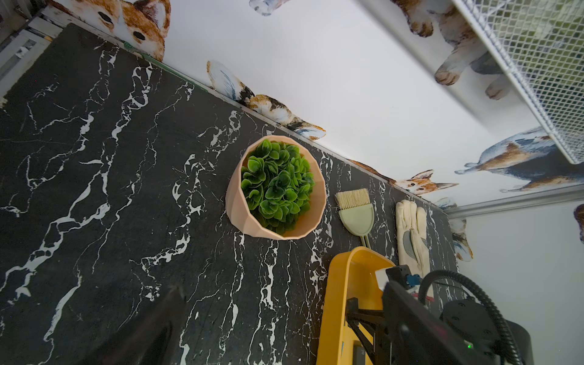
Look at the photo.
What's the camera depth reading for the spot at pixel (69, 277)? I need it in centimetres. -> Approx. 23.1 centimetres.
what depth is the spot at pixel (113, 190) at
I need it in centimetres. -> Approx. 27.5 centimetres.
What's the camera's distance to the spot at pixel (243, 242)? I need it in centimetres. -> Approx. 34.3 centimetres.
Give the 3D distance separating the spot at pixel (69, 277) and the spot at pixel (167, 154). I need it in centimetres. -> Approx. 17.9 centimetres.
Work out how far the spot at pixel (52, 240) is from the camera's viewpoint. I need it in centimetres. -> Approx. 23.3 centimetres.
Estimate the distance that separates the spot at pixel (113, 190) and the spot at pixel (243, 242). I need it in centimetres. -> Approx. 19.4 centimetres.
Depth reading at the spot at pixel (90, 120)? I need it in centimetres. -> Approx. 28.4 centimetres.
